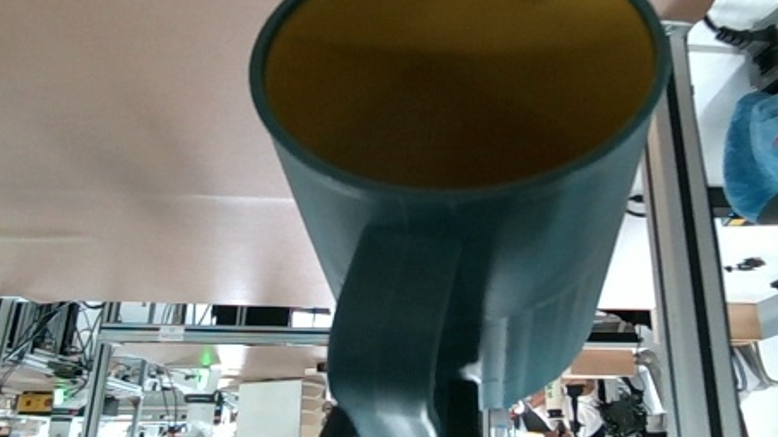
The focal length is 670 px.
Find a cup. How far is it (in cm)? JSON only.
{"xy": [456, 115], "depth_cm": 20.4}
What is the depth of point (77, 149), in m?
0.820
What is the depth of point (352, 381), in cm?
12.1
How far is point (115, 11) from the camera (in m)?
0.564
